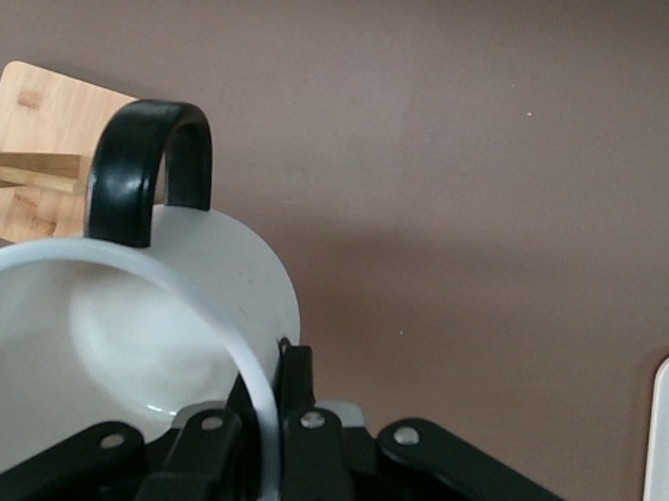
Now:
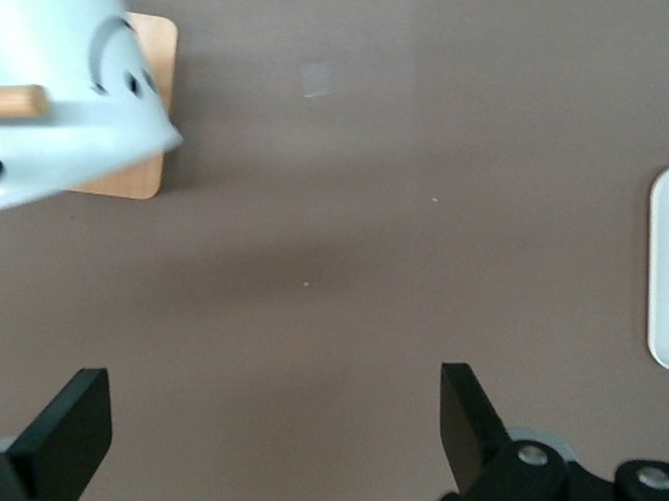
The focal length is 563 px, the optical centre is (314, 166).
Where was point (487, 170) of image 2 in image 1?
[463, 311]
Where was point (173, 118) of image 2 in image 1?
[151, 200]
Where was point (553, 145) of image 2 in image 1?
[543, 298]
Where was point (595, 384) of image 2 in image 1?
out of view
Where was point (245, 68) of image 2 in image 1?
[227, 164]
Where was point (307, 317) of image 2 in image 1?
hidden
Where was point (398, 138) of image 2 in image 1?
[371, 260]
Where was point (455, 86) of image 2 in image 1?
[440, 216]
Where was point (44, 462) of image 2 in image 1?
on the gripper
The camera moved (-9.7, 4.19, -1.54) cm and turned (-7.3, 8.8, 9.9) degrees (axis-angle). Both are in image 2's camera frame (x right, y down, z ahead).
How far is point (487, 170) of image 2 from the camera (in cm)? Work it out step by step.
In image 1: (463, 311)
Lens distortion: small
Without the rotation = (463, 311) rotated by (7.3, -8.8, -9.9) degrees = (387, 215)
Disparity in x = 387 - 487 = -100 px
Pixels from centre = 387 - 314 = 73 px
Depth = (focal length · move right - pixels from centre · move ahead) / disparity = (563 · (-9.7) - 73 · (-1.54)) / (-100) = (-5461.1 - (-112.42)) / (-100) = -5348.68 / (-100) = 53.5 cm
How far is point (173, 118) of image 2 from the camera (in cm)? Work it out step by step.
In image 1: (151, 200)
Lens distortion: small
Without the rotation = (151, 200) rotated by (7.3, -8.8, -9.9) degrees = (56, 165)
Disparity in x = 56 - 173 = -117 px
Pixels from centre = 56 - 314 = -258 px
Depth = (focal length · move right - pixels from centre · move ahead) / disparity = (563 · (-9.7) - (-258) · (-1.54)) / (-117) = (-5461.1 - 397.32) / (-117) = -5858.42 / (-117) = 50.1 cm
